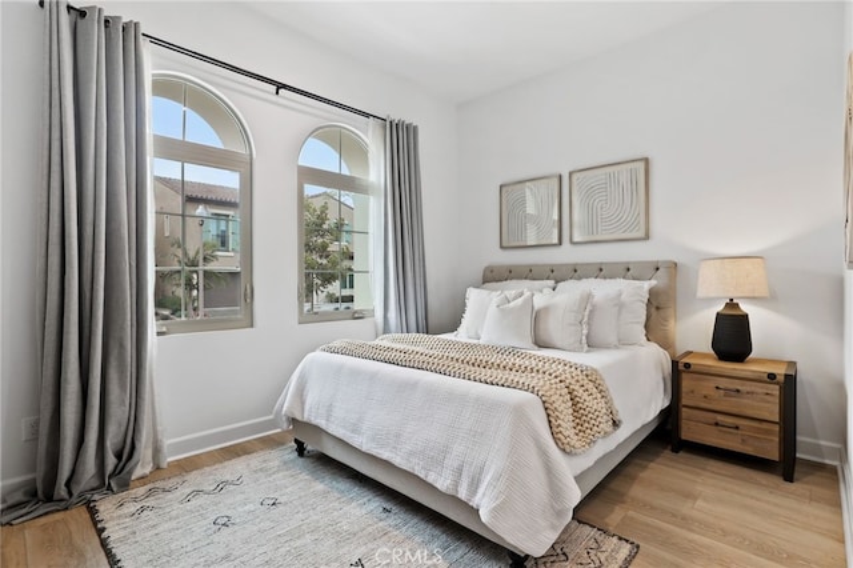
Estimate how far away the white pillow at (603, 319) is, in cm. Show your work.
Edges: (605, 291), (603, 348)
Real span ≈ 36.6 cm
Span in pixels = √((605 - 603)² + (348 - 291)²) = 57 px
Focal length ≈ 430 px
Distance = focal length · real span / span in pixels = 430 · 36.6 / 57 = 276.1 cm
